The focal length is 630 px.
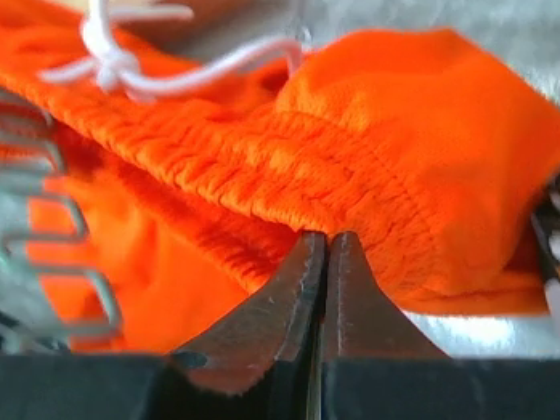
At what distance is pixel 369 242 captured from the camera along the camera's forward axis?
164 millimetres

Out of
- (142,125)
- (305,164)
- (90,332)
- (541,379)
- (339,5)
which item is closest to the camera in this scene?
(541,379)

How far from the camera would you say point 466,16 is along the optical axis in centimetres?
32.4

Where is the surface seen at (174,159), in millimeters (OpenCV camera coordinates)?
(-29, -14, 177)

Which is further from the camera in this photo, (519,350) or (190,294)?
(190,294)

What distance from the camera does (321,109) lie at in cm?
17.9

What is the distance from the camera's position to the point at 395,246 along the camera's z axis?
169 mm

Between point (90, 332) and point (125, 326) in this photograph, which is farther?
point (90, 332)

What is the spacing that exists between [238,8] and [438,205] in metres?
0.274

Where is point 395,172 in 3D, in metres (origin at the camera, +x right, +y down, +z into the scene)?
(0.032, -0.010, 0.170)

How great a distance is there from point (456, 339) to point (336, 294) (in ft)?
0.820

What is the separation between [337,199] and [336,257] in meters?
0.040

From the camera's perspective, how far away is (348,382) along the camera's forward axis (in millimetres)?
34

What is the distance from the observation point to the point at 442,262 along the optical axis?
0.590 ft

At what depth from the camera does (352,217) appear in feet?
0.527

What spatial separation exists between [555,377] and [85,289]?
44.2 centimetres

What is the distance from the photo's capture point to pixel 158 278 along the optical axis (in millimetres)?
402

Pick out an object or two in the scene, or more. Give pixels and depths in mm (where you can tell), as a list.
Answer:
- white drawstring [116, 66]
- elastic waistband [357, 170]: 167 mm
